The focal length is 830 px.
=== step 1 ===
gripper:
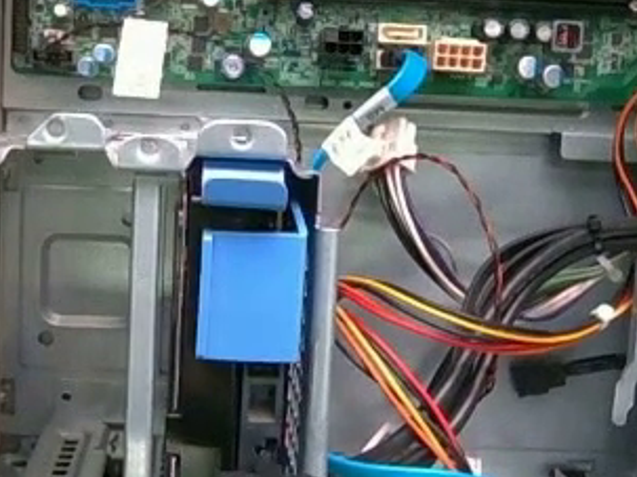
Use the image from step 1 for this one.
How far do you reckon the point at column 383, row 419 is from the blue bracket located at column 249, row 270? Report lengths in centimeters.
~18.7 cm
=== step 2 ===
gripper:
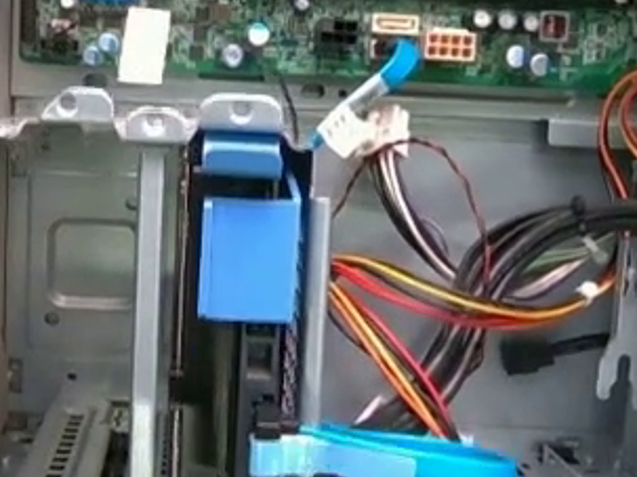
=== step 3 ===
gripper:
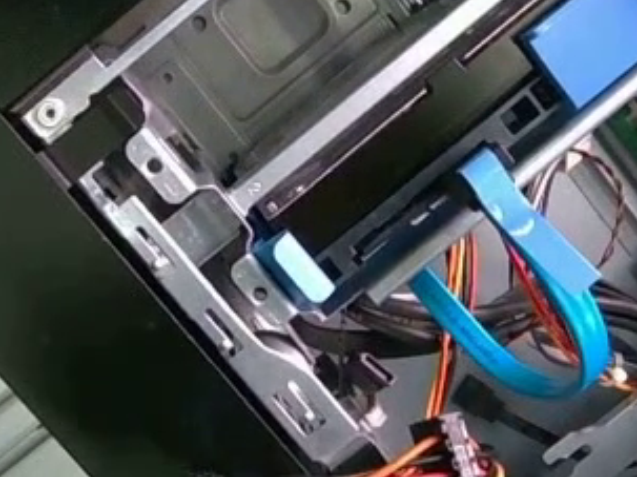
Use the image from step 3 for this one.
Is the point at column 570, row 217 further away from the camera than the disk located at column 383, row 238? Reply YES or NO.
YES
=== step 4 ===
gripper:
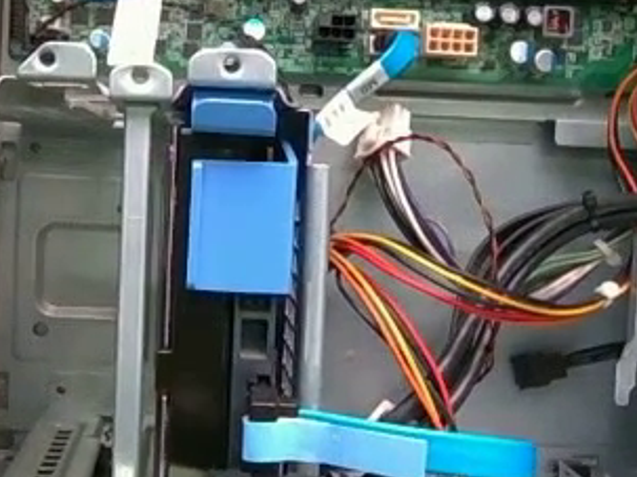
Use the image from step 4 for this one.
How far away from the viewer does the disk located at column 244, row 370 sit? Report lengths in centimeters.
~17.1 cm
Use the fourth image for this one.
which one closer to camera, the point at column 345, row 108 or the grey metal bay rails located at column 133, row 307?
the grey metal bay rails located at column 133, row 307
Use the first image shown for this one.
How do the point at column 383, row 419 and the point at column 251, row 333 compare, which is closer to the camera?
the point at column 251, row 333
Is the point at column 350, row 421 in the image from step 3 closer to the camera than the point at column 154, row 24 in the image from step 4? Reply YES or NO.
YES
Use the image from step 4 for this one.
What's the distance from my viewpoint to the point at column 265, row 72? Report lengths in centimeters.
~16.0 cm
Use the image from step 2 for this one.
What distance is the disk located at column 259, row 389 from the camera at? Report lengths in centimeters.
~18.6 cm
